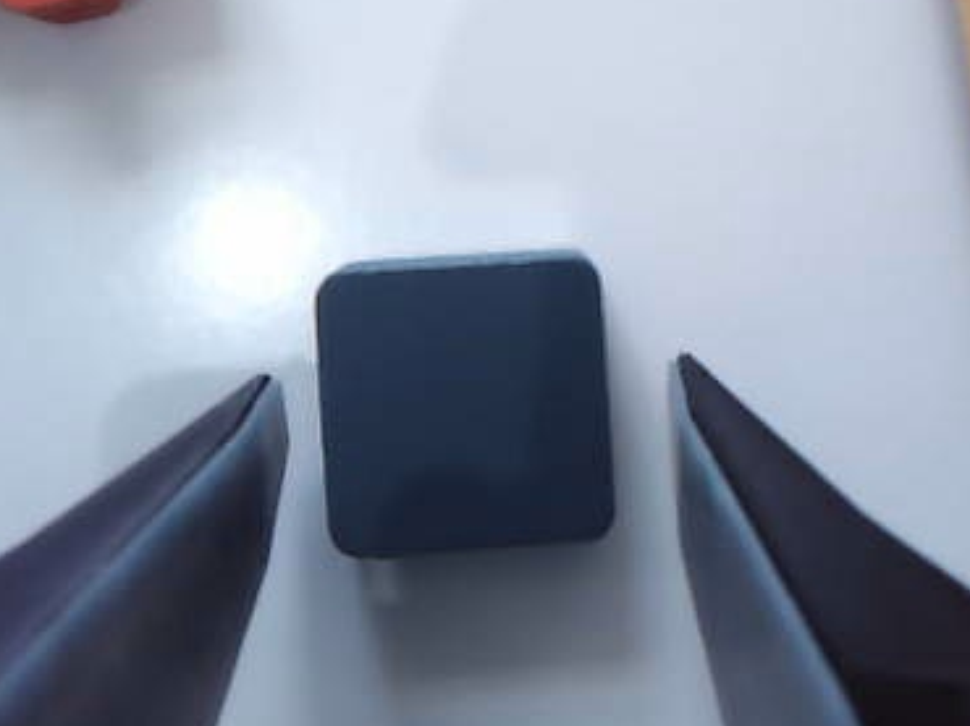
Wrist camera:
Range to the flat navy cube? Answer in mm. Tell me briefly. About 144 millimeters from the camera.
Is the breadth of the flat navy cube smaller than 60 millimeters? yes
